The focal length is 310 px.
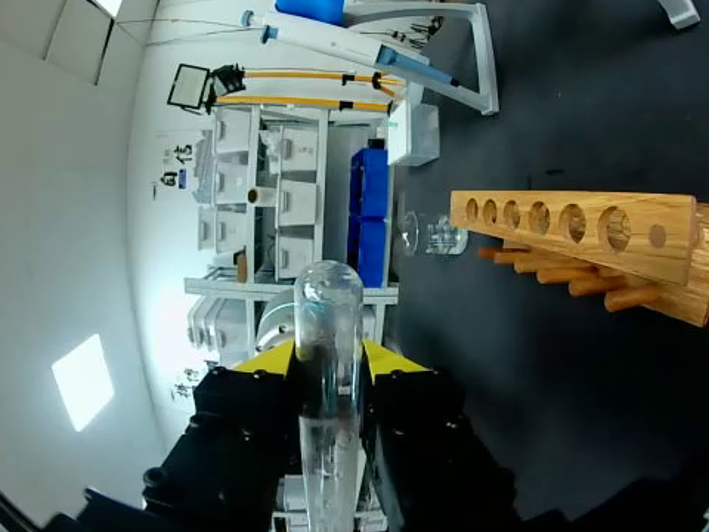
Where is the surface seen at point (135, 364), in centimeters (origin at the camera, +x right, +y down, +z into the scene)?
(-204.4, 101.2, 232.9)

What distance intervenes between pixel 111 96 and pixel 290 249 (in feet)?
6.25

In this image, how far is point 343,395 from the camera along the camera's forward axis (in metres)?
0.12

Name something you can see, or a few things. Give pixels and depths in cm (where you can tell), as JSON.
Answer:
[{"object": "beaker", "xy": [430, 234]}, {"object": "tube", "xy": [328, 387], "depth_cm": 12.0}]

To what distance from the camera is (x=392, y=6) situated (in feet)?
0.91

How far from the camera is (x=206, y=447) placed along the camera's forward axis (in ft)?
0.25

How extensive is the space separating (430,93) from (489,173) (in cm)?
27.3

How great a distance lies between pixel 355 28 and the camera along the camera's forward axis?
2008 mm

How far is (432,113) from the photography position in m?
0.50

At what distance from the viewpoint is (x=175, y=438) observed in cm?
271.7

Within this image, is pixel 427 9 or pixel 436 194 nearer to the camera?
pixel 427 9

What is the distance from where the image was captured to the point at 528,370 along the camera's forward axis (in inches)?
10.97

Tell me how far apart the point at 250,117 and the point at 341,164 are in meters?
0.85

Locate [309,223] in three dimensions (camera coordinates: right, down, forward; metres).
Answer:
(-0.263, -0.245, 1.796)

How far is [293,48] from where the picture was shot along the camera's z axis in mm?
2015

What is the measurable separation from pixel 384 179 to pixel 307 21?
5.254ft

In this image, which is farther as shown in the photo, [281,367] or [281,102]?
[281,102]

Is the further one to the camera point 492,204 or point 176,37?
point 176,37
